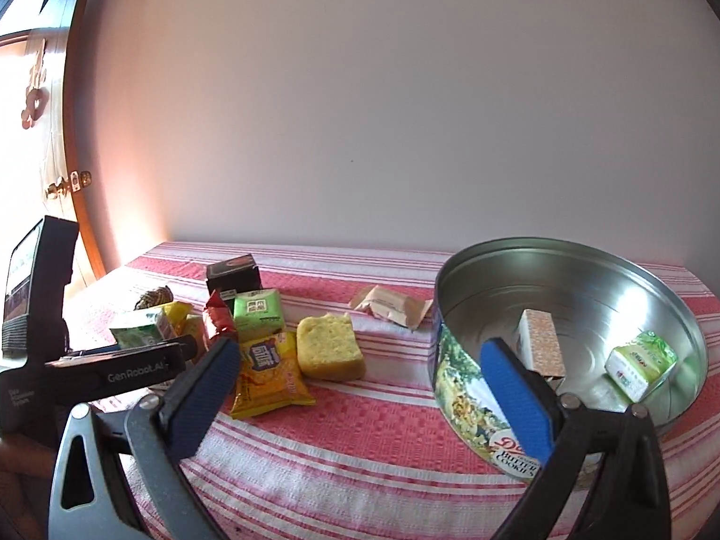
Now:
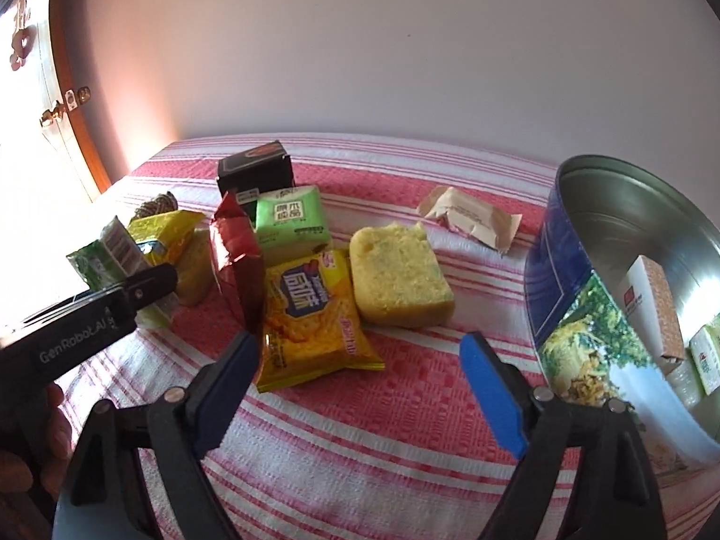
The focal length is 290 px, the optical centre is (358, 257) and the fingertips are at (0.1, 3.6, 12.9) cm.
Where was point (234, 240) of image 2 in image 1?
[220, 321]
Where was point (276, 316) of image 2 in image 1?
[246, 371]
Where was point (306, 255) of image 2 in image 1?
[267, 335]
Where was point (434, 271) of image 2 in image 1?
[351, 342]
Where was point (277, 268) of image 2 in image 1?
[248, 343]
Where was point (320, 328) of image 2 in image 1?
[273, 377]
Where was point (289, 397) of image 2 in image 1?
[252, 423]
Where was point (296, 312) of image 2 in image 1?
[258, 368]
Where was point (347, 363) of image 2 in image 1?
[290, 399]
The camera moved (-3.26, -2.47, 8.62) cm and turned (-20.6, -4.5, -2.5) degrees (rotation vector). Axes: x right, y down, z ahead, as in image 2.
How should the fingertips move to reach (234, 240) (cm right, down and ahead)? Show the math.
Match in image 1: (220, 321)
Lens distortion: too large to triangulate
Estimated depth ≈ 14.5 cm
Right of the camera ≈ -6.6 cm
Down from the camera ≈ -0.9 cm
From the fingertips = (right, down, depth) − fingertips = (-6.6, -0.9, 14.5) − (0.1, 3.6, 12.9) = (-6.7, -4.5, 1.6) cm
Between the fingers? no
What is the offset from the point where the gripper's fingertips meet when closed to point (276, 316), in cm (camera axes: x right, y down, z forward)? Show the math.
Match in image 1: (246, 371)
Lens distortion: too large to triangulate
Estimated depth ≈ 14.1 cm
Right of the camera ≈ -4.2 cm
Down from the camera ≈ 3.0 cm
From the fingertips = (right, down, depth) − fingertips = (-4.2, 3.0, 14.1) − (0.1, 3.6, 12.9) = (-4.3, -0.6, 1.2) cm
Between the fingers? maybe
